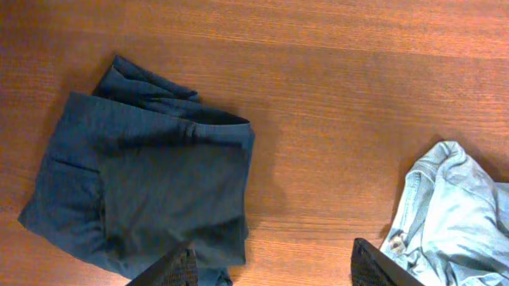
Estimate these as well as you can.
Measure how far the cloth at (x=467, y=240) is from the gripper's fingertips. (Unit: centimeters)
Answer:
39cm
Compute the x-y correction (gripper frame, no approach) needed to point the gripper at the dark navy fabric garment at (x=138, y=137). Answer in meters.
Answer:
left 0.17m, down 0.06m
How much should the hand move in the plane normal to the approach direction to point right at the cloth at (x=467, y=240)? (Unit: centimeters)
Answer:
right 26cm, down 20cm
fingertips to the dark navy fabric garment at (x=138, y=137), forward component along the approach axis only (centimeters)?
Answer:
25cm
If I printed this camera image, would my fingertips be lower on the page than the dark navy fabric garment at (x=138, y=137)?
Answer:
yes
